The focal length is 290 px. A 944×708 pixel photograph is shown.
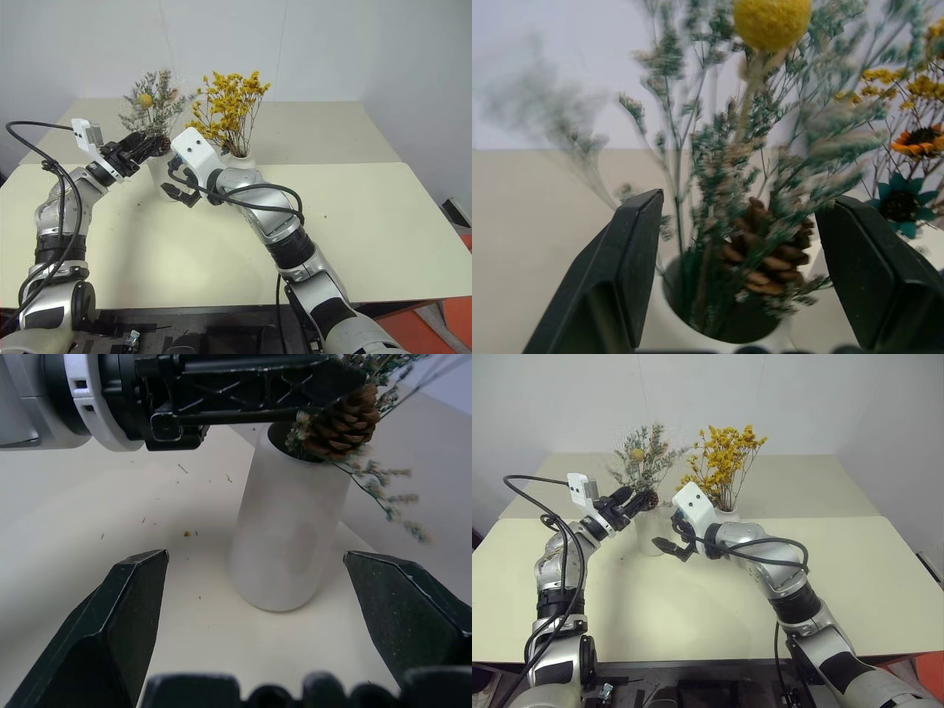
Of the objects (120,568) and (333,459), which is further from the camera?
(333,459)

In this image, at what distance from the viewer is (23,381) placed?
123 millimetres

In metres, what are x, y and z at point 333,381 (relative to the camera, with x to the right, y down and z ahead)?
(0.035, -0.052, 0.099)

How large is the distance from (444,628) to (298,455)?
0.406ft

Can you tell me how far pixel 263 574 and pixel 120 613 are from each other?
170 mm

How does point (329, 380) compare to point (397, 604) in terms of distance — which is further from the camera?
point (329, 380)

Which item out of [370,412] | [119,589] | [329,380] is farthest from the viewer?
[370,412]

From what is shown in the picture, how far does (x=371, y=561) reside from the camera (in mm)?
88

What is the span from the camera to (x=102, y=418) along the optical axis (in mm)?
127

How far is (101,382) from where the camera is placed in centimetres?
12.2

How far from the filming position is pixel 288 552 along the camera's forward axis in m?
0.207

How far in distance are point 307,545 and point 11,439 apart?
0.181 metres

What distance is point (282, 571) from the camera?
0.220 meters

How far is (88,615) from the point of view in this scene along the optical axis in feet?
0.201

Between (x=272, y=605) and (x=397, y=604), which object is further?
(x=272, y=605)

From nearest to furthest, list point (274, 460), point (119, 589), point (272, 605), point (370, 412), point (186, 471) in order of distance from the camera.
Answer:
1. point (119, 589)
2. point (370, 412)
3. point (274, 460)
4. point (272, 605)
5. point (186, 471)

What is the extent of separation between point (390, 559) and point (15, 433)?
168mm

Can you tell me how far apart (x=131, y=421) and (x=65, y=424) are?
0.036 metres

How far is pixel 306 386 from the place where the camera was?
0.100 meters

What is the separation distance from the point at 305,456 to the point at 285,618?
0.149 metres

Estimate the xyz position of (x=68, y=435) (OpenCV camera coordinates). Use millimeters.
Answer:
(-83, -48, 146)

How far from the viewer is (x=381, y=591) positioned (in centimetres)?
8.2

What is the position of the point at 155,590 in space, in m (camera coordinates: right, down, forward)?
(-0.024, 0.019, 0.090)
